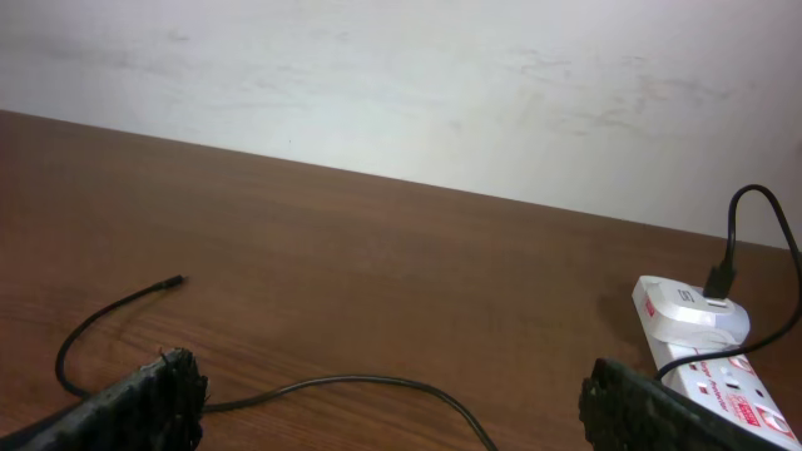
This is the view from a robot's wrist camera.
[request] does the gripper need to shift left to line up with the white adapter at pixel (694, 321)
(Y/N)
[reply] N.
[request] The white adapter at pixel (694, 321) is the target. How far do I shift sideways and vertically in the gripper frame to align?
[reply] Right: 0.229 meters; down: 0.127 meters.
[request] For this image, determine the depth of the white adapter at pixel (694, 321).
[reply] 0.313 meters.
